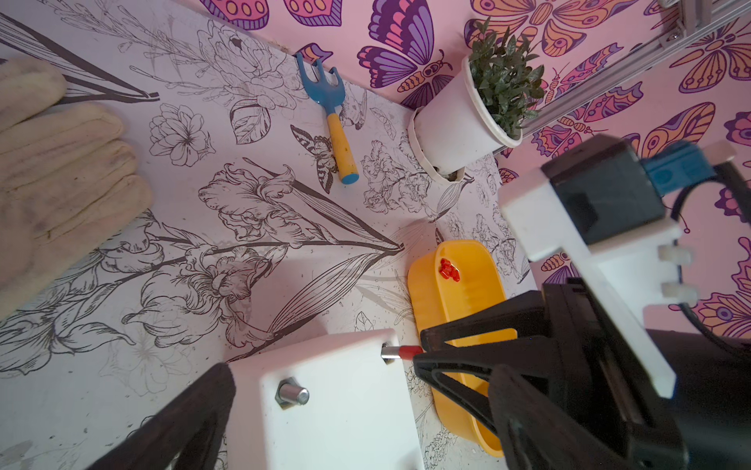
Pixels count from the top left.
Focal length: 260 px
From the end effector fingertips to the blue hand rake near (x=329, y=114) it is 37 centimeters.
Per the wrist feed, pointing the jaws at the cream glove near (x=61, y=163) needs a move up.
Lining my fingers up with the cream glove near (x=61, y=163) takes a sideways move of 22 centimeters to the left.
